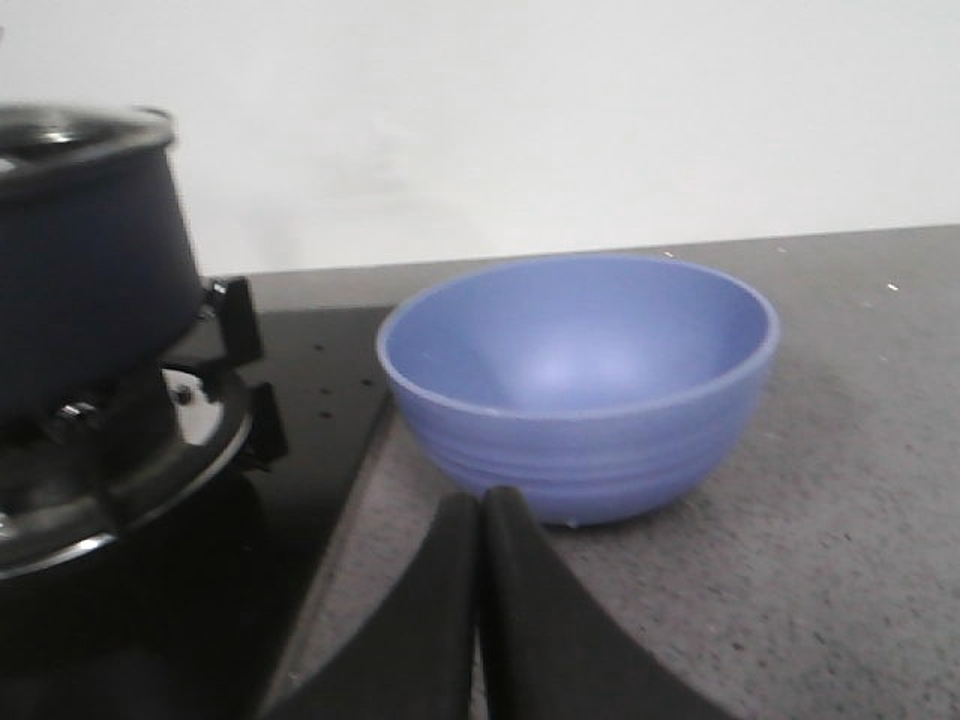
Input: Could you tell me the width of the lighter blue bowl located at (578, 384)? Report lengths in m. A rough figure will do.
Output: Around 0.12 m
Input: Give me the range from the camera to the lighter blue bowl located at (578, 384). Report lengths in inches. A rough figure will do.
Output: Around 14 in
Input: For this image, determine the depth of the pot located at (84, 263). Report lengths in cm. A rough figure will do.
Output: Around 27 cm
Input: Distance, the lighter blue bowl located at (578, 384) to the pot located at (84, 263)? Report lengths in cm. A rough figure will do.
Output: Around 21 cm
